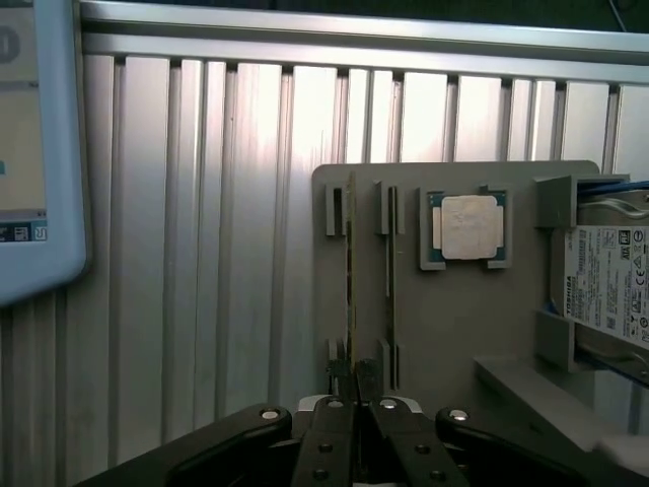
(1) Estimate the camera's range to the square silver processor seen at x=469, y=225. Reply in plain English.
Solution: The square silver processor seen at x=469, y=225 lies at roughly 0.271 m from the camera.
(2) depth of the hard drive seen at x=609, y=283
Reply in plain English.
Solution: From the viewpoint of this photo, the hard drive seen at x=609, y=283 is 0.223 m away.
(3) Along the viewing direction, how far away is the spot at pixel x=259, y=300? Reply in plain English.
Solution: The depth of the spot at pixel x=259, y=300 is 0.292 m.
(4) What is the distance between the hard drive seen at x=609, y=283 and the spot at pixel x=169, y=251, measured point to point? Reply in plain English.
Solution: The hard drive seen at x=609, y=283 and the spot at pixel x=169, y=251 are 0.283 m apart.
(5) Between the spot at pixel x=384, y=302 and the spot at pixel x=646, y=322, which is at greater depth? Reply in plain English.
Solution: Of the spot at pixel x=384, y=302 and the spot at pixel x=646, y=322, the one sitting further away is the spot at pixel x=384, y=302.
